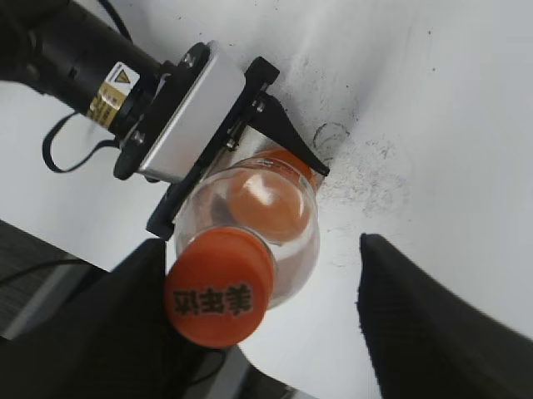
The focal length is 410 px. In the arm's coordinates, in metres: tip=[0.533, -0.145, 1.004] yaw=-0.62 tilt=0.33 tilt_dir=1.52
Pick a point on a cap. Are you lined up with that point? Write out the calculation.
Cap: pixel (219, 284)
Where the gripper would land: (264, 269)
Error right in the picture ~ -0.009 m
Error up in the picture ~ 0.001 m
Picture right, in the arm's axes = (cos(yaw), sin(yaw)) = (cos(-0.62), sin(-0.62)) = (0.814, -0.581)
Picture up, in the arm's axes = (-sin(yaw), cos(yaw)) = (0.581, 0.814)
Move = error right * picture right + error up * picture up = -0.009 * (0.814, -0.581) + 0.001 * (0.581, 0.814) = (-0.007, 0.006) m
New position = tip + move = (0.533, -0.145) + (-0.007, 0.006) = (0.526, -0.139) m
Length of the move = sqrt((-0.007)**2 + 0.006**2) = 0.009 m
Lined up (within 0.02 m)? 0.009 < 0.02, so yes
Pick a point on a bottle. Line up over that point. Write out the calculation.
Bottle: pixel (246, 236)
Where the gripper would land: (264, 269)
Error right in the picture ~ -0.004 m
Error up in the picture ~ 0.011 m
Picture right, in the arm's axes = (cos(yaw), sin(yaw)) = (cos(-0.62), sin(-0.62)) = (0.814, -0.581)
Picture up, in the arm's axes = (-sin(yaw), cos(yaw)) = (0.581, 0.814)
Move = error right * picture right + error up * picture up = -0.004 * (0.814, -0.581) + 0.011 * (0.581, 0.814) = (0.003, 0.011) m
New position = tip + move = (0.533, -0.145) + (0.003, 0.011) = (0.536, -0.134) m
Length of the move = sqrt(0.003**2 + 0.011**2) = 0.011 m
Already lined up (within 0.02 m)? 0.011 < 0.02, so yes
